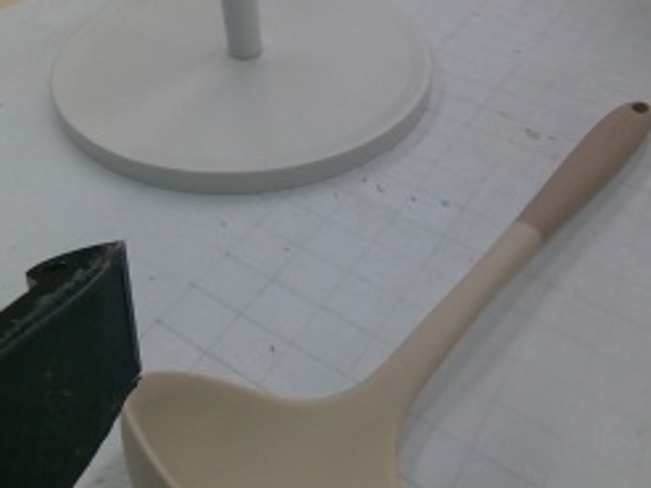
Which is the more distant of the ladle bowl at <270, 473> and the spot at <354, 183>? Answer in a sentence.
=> Between the ladle bowl at <270, 473> and the spot at <354, 183>, the greater distance from the camera belongs to the spot at <354, 183>.
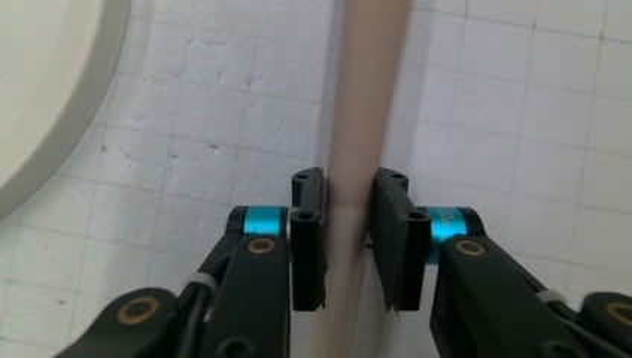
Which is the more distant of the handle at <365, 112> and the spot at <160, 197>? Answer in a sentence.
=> Between the handle at <365, 112> and the spot at <160, 197>, the greater distance from the camera belongs to the spot at <160, 197>.
